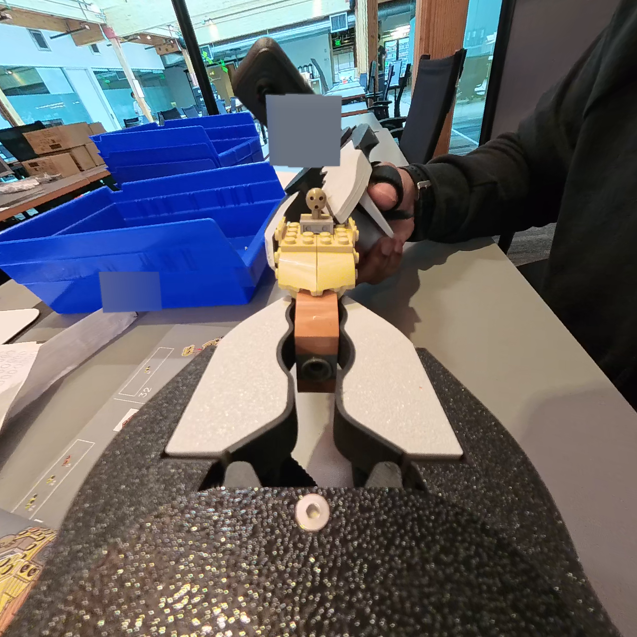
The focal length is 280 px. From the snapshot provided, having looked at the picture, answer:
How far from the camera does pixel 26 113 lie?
457.3 centimetres

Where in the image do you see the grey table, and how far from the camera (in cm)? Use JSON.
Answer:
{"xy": [470, 331], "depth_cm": 23.5}

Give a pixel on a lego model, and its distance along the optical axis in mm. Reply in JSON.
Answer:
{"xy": [317, 263], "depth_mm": 115}

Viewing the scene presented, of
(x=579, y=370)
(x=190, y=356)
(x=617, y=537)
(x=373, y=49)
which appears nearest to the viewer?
(x=617, y=537)

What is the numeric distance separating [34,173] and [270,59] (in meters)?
2.733

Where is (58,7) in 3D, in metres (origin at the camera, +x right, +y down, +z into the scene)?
(-4.162, -4.995, 4.535)

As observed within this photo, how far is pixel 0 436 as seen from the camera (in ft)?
0.726

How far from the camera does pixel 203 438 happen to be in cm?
6.5

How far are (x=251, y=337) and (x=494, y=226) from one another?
0.333 meters

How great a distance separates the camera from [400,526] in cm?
4.7

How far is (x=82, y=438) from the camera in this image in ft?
0.674

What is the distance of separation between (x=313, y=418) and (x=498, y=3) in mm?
4781

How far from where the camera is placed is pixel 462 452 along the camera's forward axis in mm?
63

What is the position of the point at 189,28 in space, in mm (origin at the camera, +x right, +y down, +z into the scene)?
(-495, -1109, 1083)

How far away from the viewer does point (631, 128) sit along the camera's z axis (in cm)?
18.6

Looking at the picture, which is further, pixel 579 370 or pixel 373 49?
pixel 373 49

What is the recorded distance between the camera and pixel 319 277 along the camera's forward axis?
0.367ft

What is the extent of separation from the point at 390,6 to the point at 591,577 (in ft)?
23.521

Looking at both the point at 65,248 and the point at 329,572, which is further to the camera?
the point at 65,248
